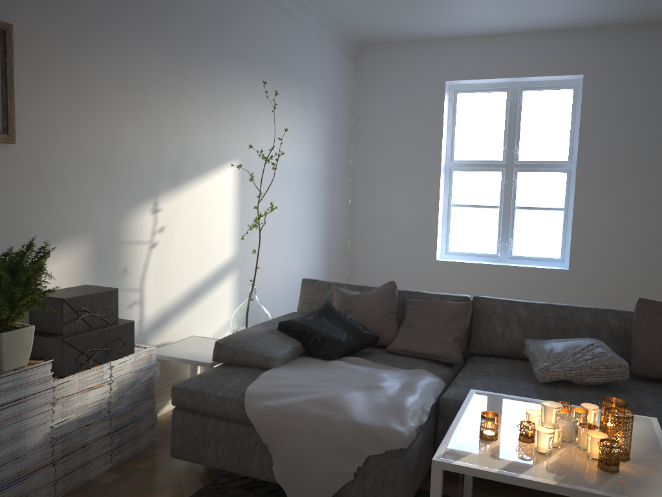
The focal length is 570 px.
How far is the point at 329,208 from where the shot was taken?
5.44m

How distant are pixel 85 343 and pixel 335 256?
11.3ft

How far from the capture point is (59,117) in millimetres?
2543

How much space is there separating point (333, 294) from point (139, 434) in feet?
4.53

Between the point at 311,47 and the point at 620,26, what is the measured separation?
8.61 ft

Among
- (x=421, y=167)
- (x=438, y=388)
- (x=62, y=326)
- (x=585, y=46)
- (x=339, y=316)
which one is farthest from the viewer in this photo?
(x=421, y=167)

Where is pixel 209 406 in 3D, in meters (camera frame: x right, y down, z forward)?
(-0.52, 0.63, 2.44)

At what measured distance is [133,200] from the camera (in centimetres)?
301

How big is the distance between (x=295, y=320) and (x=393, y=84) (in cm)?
337

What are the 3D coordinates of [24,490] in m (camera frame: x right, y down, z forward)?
(-1.18, 0.89, 2.20)

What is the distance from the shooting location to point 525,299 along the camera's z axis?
5.33 meters

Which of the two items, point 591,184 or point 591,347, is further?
point 591,184

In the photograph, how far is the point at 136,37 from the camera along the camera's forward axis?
2946 millimetres

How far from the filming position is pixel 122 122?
114 inches

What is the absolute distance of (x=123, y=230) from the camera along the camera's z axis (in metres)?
2.95

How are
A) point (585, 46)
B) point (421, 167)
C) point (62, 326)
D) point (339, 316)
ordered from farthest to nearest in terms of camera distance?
point (421, 167) > point (585, 46) > point (339, 316) > point (62, 326)

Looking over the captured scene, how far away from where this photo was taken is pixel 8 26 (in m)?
2.26

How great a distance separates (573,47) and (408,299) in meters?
3.12

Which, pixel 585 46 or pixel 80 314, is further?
pixel 585 46

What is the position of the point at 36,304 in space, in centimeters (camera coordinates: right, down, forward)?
(-114, 18, 223)

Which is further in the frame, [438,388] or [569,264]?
[569,264]

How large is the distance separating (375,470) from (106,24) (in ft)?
7.77

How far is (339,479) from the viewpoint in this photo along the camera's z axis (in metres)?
2.22
